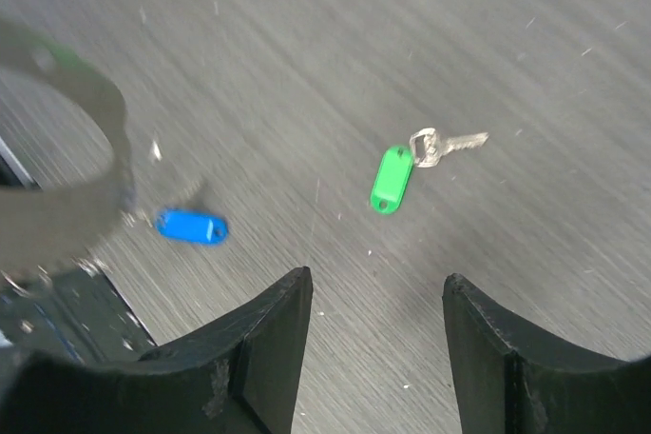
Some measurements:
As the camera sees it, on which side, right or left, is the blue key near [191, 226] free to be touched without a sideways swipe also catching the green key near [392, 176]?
left
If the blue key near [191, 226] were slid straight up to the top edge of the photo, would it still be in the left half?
yes
